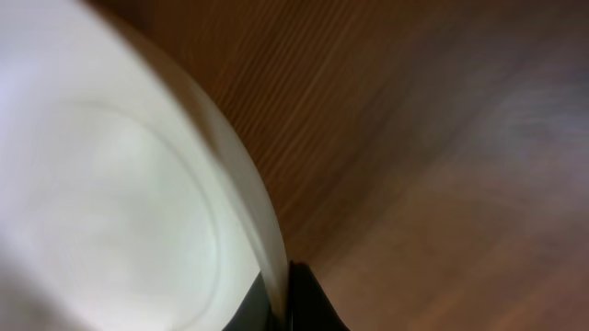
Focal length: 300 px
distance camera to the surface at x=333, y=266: 150 mm
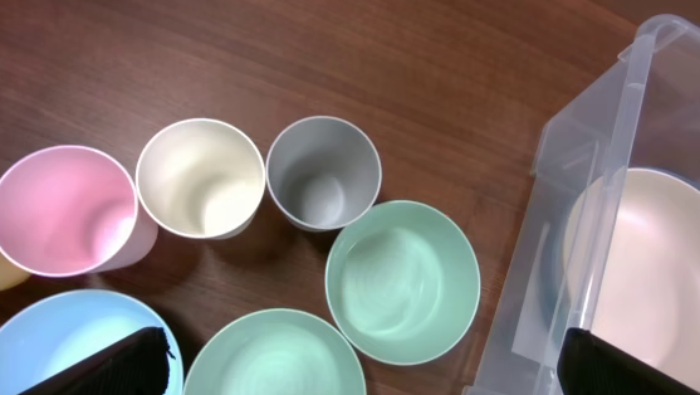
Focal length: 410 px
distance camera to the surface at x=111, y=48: 356 mm
